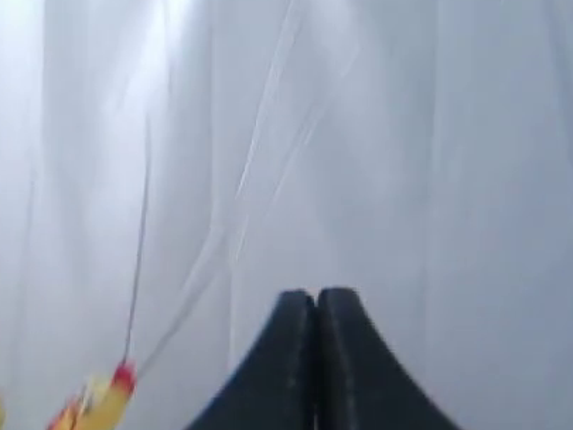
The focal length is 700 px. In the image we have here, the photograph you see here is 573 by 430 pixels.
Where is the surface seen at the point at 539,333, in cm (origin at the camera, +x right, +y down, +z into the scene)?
(29.4, 13.6, 81.6)

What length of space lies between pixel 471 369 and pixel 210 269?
348 mm

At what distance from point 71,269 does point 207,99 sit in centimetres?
30.0

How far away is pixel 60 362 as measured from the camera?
986 millimetres

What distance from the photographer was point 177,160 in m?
0.934

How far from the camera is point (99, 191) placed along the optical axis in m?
0.967

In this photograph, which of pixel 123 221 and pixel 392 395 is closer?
pixel 392 395

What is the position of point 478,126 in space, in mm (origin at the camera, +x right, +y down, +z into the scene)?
(231, -106, 822)

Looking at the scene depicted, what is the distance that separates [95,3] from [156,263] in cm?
37.0

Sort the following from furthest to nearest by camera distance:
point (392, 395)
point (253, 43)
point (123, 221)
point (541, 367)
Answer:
point (123, 221) > point (253, 43) > point (541, 367) > point (392, 395)

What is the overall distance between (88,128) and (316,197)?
0.338 metres

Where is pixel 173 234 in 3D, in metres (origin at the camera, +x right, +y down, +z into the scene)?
(-0.150, 0.025, 0.937)

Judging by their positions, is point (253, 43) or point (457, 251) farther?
point (253, 43)

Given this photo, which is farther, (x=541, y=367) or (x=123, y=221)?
(x=123, y=221)

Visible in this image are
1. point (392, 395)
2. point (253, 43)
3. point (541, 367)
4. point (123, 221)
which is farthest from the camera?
point (123, 221)

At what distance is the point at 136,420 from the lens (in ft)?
3.137

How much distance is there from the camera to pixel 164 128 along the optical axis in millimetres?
938

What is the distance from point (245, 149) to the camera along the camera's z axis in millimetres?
907

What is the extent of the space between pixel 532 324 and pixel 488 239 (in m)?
0.108

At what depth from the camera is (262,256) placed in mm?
904

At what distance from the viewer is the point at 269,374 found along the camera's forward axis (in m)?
0.090

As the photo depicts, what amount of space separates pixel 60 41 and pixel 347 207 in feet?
1.545

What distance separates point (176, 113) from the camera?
3.060ft
